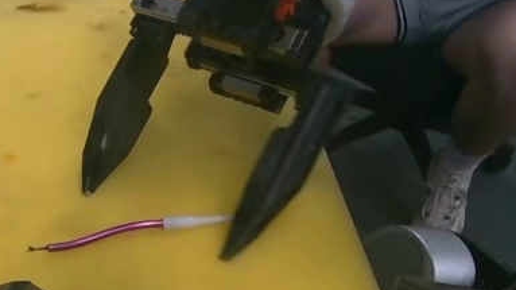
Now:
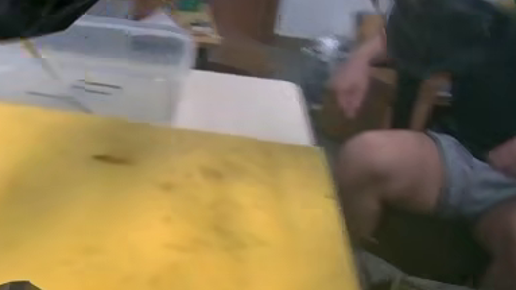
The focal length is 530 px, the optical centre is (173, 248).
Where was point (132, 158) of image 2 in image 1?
[60, 4]
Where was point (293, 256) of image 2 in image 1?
hidden
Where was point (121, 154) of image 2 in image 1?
[48, 1]
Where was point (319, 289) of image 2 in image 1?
hidden
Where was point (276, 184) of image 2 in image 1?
hidden
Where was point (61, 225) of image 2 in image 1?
out of view
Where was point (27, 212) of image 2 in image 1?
out of view
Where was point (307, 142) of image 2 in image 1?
out of view
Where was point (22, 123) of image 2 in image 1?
out of view
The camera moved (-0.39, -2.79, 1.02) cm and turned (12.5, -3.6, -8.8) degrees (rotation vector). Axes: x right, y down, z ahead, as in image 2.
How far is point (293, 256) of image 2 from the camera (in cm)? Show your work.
Same point in image 1: hidden, so can't triangulate
Depth ≈ 29.9 cm
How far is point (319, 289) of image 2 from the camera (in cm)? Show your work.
Same point in image 1: hidden, so can't triangulate
Depth ≈ 27.7 cm
